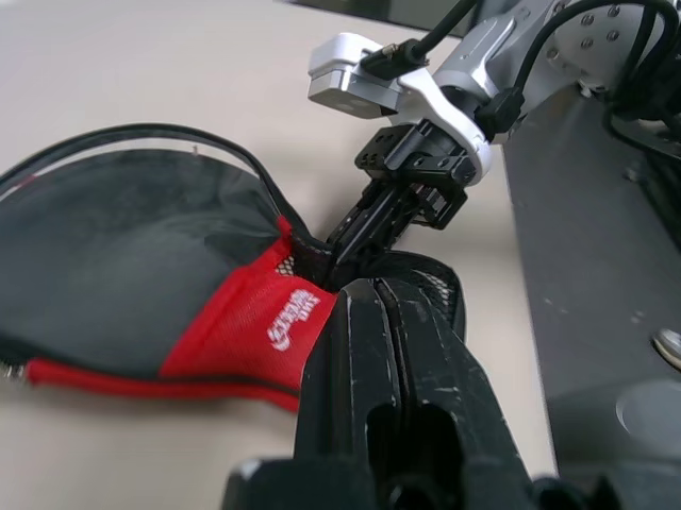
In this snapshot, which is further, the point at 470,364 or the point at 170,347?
the point at 170,347

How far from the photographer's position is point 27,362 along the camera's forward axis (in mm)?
181

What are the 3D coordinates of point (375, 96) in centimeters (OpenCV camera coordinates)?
(1.7, -8.3, 21.6)

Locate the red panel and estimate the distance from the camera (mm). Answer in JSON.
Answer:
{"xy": [255, 329], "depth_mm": 204}

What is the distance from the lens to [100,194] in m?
0.251

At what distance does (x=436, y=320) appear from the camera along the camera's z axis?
0.246ft

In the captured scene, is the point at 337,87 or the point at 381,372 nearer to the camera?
the point at 381,372

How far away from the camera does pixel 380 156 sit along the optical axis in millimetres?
229

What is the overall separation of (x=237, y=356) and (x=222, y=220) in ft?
0.312

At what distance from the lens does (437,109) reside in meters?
0.213

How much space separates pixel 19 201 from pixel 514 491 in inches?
11.23

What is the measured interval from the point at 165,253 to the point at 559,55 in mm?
244

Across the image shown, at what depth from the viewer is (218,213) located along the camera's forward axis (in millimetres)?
262

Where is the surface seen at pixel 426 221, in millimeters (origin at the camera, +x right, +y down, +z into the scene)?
(49, -20, 241)

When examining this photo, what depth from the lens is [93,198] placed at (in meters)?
0.249

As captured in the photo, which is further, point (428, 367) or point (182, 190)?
point (182, 190)

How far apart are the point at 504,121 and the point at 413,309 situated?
18.8 cm

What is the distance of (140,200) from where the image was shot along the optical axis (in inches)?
9.99
